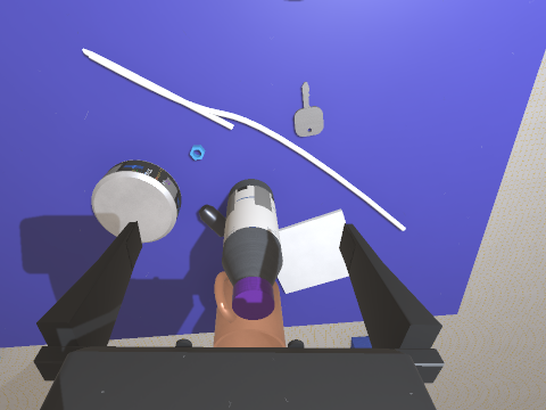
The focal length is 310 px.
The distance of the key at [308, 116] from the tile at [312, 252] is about 6.4 in.
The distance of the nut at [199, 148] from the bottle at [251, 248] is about 4.8 in.
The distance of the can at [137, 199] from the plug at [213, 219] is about 3.2 in.
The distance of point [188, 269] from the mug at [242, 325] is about 4.3 in.
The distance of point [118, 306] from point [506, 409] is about 103.0 in.
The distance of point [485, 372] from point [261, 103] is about 82.9 in.
